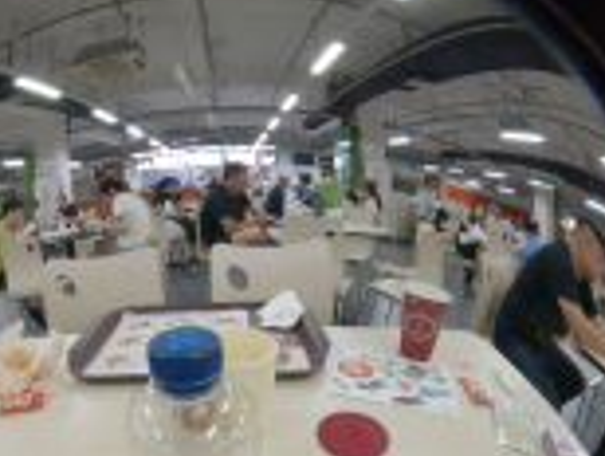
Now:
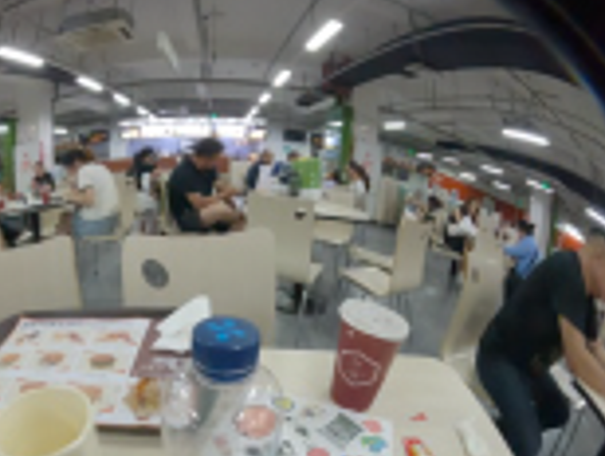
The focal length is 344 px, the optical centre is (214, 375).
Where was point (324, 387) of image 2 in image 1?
[395, 347]
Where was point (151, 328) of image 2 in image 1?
[250, 315]
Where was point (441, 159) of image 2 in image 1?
[447, 170]
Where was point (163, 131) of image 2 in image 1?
[175, 162]
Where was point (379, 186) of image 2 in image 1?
[390, 203]
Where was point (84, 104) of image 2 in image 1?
[97, 137]
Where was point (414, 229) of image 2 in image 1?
[431, 239]
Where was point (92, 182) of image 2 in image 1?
[127, 210]
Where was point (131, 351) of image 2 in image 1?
[243, 330]
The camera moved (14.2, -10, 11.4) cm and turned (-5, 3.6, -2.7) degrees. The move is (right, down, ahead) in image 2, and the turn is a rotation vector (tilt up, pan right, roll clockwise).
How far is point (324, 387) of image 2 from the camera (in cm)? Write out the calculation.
In image 1: (395, 347)
Lens distortion: too large to triangulate
Depth by eye ≈ 46.1 cm
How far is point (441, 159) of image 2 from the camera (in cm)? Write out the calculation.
In image 1: (447, 170)
Lens distortion: too large to triangulate
Depth by eye ≈ 478.7 cm
